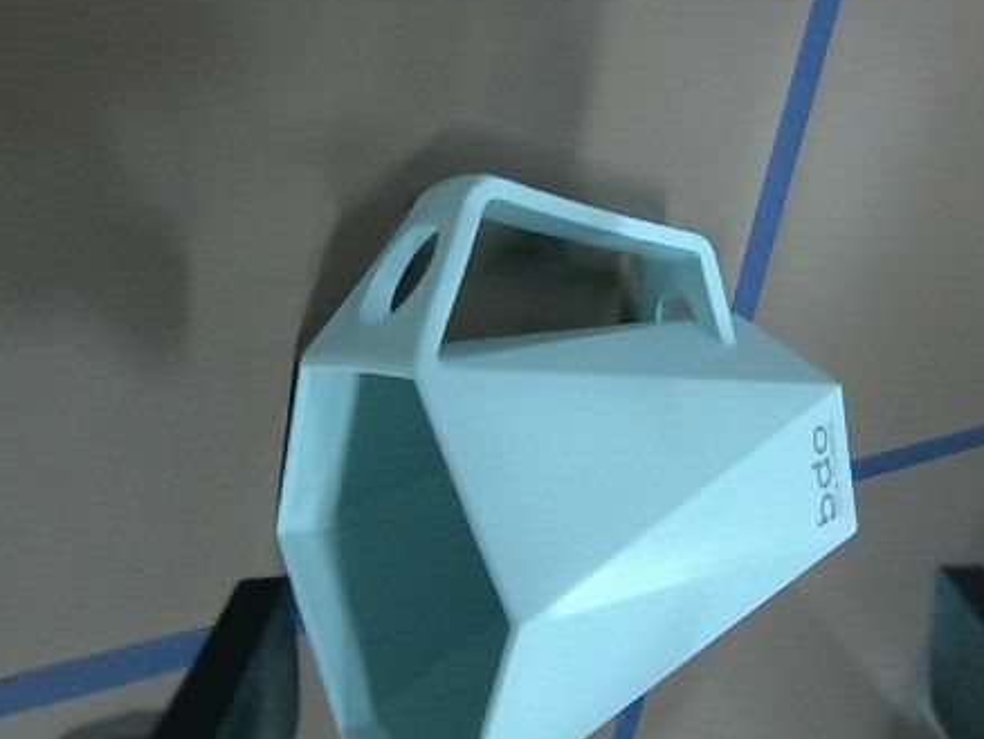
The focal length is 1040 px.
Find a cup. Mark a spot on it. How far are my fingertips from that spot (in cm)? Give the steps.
Where the fingertips would meet: at (608, 595), depth ≈ 16.0 cm
Cup: at (567, 533), depth ≈ 17.0 cm
Forward = object depth − fingertip depth = 17.0 − 16.0 = 1.0 cm
Right of the fingertips ≈ -0.6 cm
Down from the fingertips ≈ -0.7 cm
Total distance = √(forward² + right² + down²) = √(1.0² + (-0.6)² + (-0.7)²) = 1.4 cm
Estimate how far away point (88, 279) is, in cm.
18.0
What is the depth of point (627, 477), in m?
0.184
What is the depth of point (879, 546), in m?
0.381
